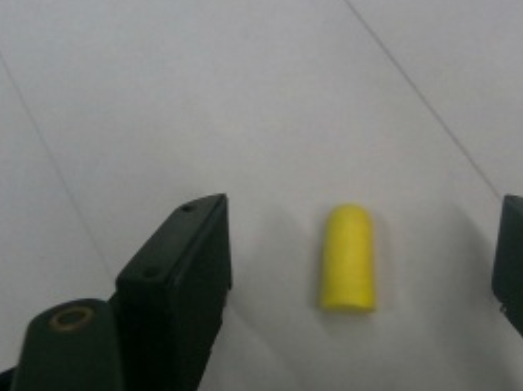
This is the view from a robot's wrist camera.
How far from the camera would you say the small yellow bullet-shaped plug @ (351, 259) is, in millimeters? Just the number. 101
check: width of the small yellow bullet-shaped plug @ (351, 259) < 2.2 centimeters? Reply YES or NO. YES.
